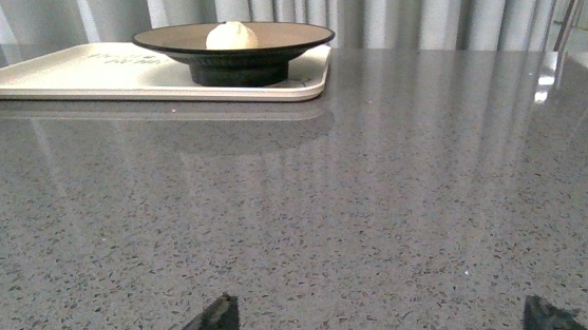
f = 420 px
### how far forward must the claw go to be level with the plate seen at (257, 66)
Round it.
37 cm in the pointing direction.

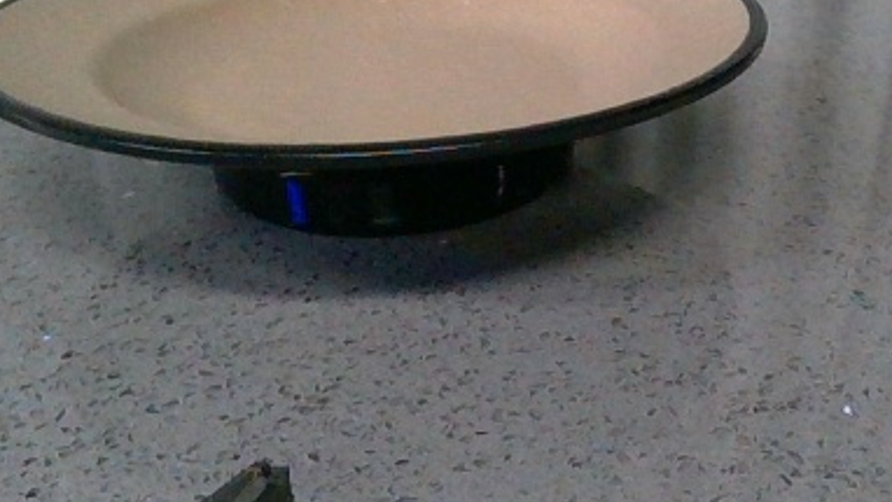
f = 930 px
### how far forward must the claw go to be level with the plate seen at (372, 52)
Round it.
25 cm in the pointing direction.

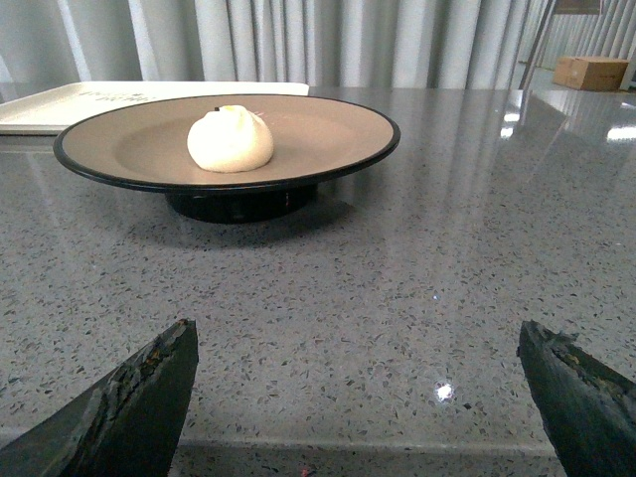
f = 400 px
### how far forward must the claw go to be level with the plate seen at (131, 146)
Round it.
21 cm in the pointing direction.

